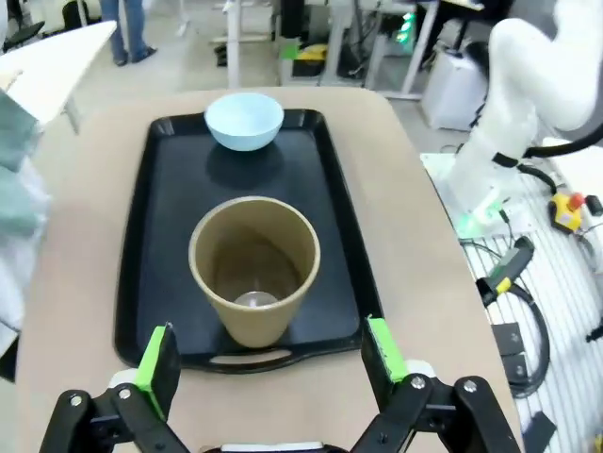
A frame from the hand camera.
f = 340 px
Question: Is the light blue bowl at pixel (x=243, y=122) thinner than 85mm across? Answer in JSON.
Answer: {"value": false}

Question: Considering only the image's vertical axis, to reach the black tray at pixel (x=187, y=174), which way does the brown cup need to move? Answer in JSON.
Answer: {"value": "up"}

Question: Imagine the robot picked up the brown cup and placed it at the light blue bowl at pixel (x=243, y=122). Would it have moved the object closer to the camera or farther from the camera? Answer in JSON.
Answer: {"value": "farther"}

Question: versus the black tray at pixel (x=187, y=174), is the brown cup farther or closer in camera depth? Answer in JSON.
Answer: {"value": "closer"}

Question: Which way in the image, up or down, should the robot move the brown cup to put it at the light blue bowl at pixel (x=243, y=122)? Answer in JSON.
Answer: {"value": "up"}

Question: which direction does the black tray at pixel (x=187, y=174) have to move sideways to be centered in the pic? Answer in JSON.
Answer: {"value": "right"}

